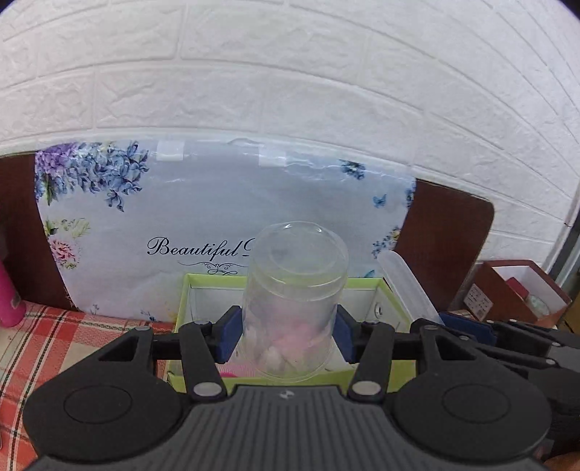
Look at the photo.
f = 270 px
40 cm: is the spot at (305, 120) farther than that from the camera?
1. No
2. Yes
1
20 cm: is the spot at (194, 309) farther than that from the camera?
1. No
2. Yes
2
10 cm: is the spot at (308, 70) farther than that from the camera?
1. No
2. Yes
2
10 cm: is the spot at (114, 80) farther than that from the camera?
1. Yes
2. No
1
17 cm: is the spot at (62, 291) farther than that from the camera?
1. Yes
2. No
1
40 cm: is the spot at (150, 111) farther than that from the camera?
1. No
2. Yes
1
